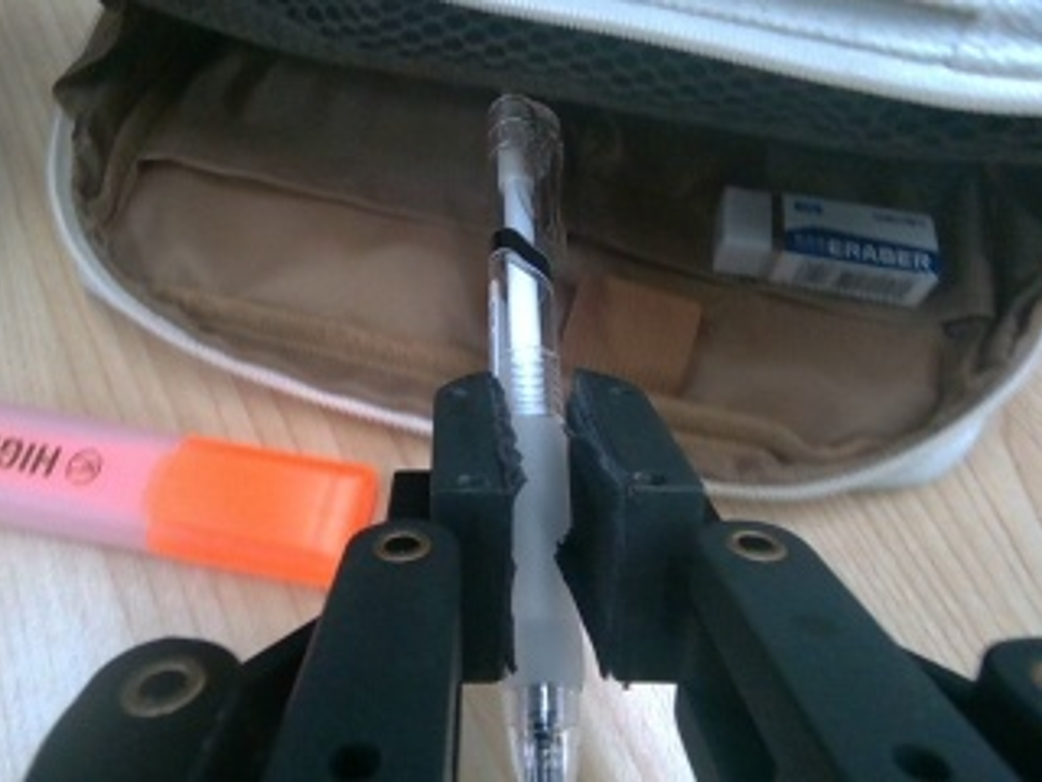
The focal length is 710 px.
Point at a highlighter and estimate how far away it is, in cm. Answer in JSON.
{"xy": [216, 503], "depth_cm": 13.4}
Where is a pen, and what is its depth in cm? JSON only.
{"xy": [542, 685], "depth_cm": 8.4}
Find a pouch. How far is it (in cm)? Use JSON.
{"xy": [271, 180], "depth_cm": 17.2}
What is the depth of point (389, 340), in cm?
15.4
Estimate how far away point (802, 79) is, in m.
0.100
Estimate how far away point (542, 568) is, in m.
0.087
